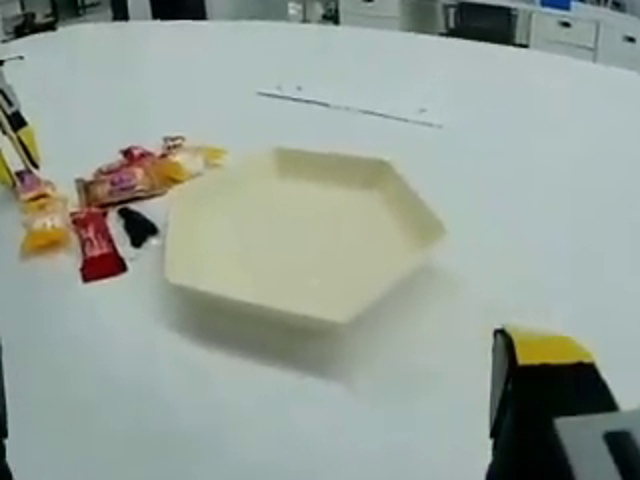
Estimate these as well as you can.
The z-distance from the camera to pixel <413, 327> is 27.0 centimeters.
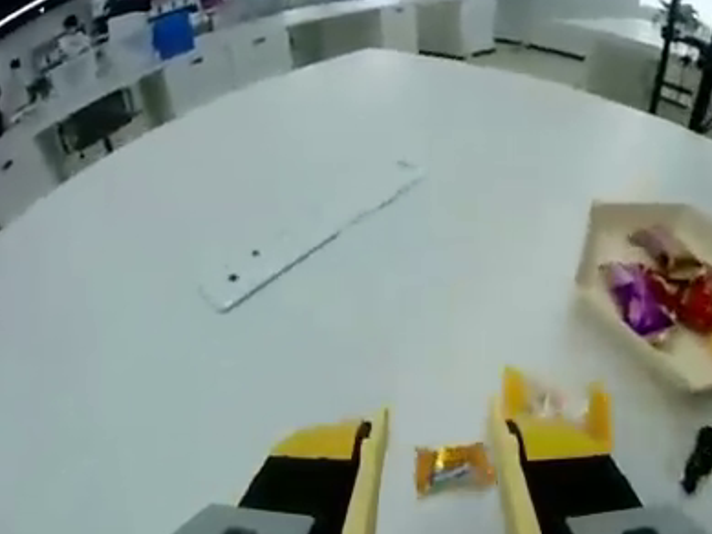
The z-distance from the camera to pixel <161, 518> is 18.6 centimeters.
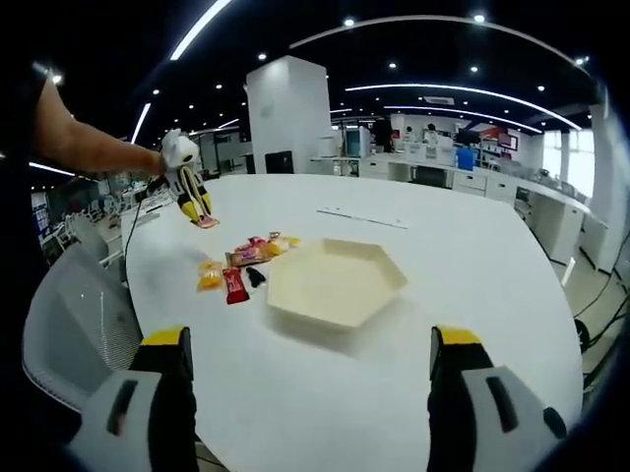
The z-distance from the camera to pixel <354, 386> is 17.0 centimeters.
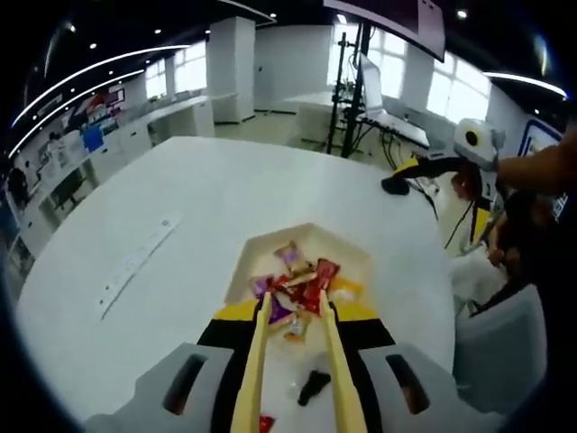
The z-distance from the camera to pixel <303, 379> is 17.2 centimeters.
